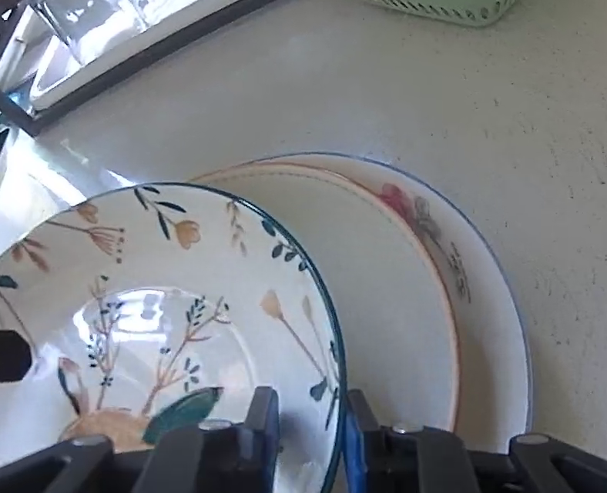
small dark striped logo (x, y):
not in view
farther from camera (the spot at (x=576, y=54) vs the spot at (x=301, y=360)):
the spot at (x=576, y=54)
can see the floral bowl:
yes
